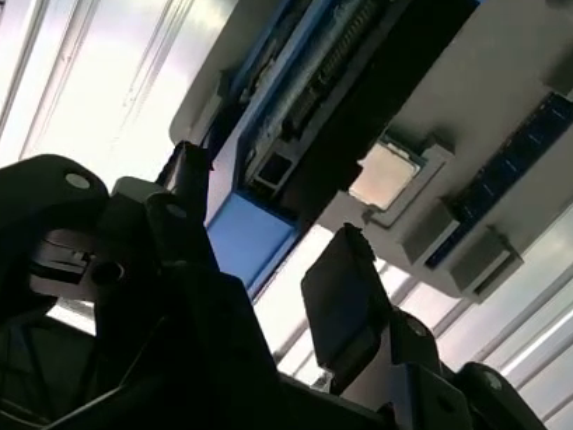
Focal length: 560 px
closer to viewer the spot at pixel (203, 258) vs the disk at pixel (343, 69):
The spot at pixel (203, 258)
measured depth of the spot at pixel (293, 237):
149 mm
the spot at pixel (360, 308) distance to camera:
125 mm
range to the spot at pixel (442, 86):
289 mm
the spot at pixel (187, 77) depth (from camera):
289 mm
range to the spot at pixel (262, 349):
81 mm
